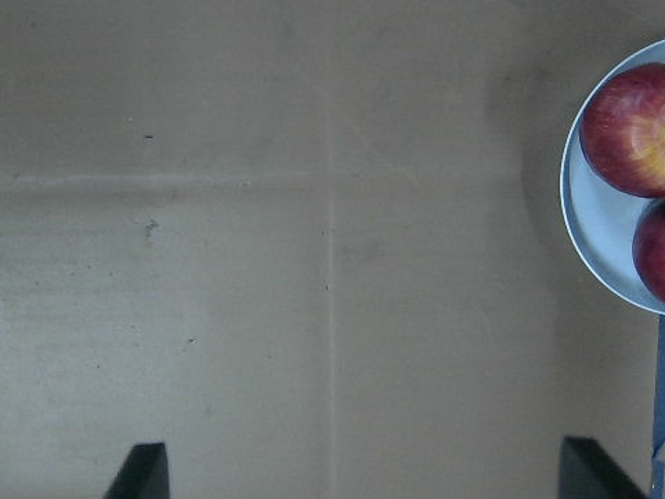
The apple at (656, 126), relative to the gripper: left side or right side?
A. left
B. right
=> B
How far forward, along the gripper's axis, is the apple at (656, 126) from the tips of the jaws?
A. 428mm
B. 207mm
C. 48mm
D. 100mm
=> B
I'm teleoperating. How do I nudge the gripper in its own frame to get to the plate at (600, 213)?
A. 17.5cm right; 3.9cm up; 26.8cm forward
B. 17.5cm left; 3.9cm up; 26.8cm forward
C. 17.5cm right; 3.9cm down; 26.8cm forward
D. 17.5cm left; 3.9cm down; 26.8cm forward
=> A
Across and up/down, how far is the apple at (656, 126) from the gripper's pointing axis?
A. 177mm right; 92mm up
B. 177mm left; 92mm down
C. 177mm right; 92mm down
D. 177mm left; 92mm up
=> A
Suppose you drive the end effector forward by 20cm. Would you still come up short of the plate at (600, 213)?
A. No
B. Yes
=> B
